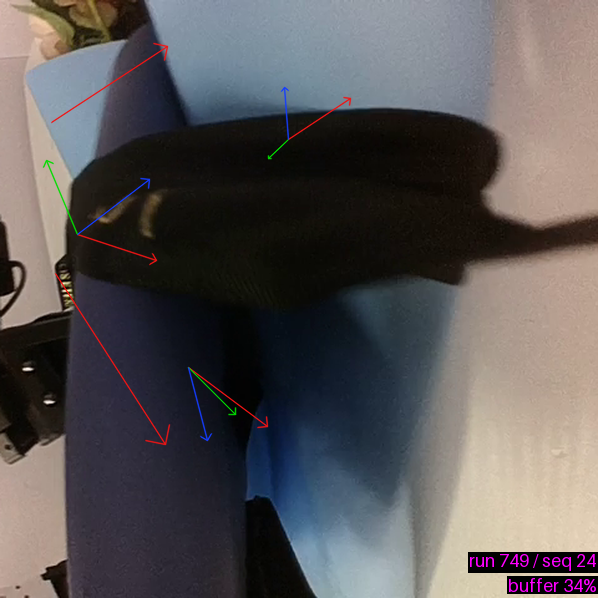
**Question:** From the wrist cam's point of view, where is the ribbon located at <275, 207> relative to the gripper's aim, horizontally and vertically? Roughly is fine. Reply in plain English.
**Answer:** 5 mm to the right and 65 mm up in the tool frame.

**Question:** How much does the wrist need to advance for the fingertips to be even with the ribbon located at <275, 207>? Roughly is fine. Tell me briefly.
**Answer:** Approximately 28 mm.

